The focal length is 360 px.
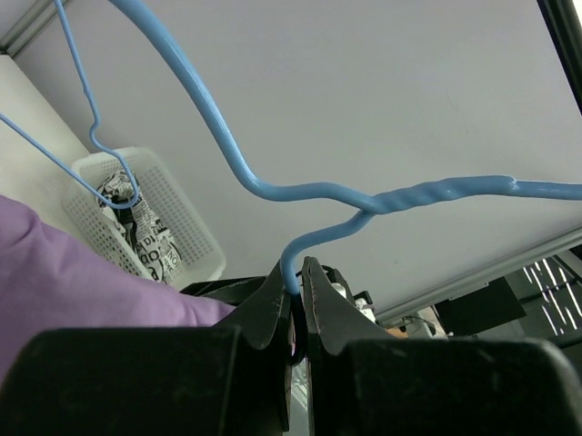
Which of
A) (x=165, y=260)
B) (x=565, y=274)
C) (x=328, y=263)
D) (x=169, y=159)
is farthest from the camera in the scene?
(x=565, y=274)

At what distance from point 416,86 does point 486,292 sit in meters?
0.598

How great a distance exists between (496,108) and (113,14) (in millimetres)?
818

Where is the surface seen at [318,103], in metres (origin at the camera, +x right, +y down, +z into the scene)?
(0.049, -0.245, 0.753)

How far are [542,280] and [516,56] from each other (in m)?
5.287

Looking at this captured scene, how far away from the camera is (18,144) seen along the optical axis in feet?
2.189

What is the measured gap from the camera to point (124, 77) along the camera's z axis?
78.8cm

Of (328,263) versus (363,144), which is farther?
(328,263)

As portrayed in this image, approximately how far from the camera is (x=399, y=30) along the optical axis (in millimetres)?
679

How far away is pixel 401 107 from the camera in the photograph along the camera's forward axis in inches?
28.99

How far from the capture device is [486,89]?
70.2 cm

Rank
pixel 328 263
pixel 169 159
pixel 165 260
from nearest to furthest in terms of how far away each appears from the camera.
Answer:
pixel 165 260 < pixel 169 159 < pixel 328 263

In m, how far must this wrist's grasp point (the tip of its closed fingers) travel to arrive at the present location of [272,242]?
0.765

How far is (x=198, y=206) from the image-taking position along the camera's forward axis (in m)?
0.897

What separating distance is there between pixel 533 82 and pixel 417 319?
0.672m

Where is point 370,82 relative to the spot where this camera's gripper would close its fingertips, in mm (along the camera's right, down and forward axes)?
(152, -298, 574)

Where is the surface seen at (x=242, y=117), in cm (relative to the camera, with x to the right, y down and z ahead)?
(-11.8, -22.4, 78.6)

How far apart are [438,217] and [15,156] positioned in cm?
88.5

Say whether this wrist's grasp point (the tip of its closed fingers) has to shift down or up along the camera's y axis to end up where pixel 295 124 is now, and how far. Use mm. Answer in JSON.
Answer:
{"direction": "up", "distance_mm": 224}

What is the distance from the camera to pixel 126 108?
2.682 ft

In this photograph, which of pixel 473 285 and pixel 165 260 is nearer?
pixel 165 260

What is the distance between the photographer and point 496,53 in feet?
2.215

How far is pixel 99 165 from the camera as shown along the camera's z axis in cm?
69.2

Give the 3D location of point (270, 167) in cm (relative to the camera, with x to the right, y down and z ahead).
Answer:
(-5.8, -11.8, 82.5)

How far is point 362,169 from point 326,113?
14.9cm

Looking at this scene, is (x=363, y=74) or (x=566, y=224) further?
(x=566, y=224)

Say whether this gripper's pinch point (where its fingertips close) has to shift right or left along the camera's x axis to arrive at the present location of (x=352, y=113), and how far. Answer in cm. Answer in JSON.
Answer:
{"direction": "right", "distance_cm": 11.9}
